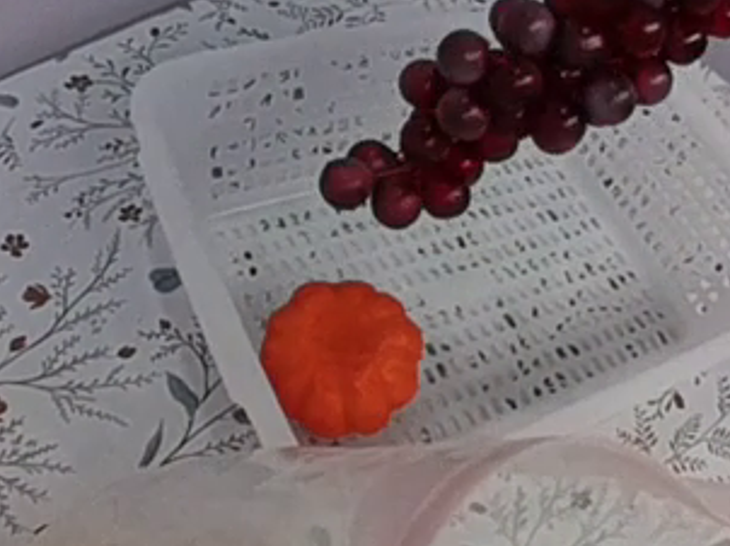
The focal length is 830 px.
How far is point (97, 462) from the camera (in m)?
0.392
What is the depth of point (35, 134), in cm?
51.6
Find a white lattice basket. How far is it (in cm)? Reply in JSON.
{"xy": [605, 269], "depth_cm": 54.1}
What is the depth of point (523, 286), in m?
0.517
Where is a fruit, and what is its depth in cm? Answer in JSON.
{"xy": [342, 353], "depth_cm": 38.9}
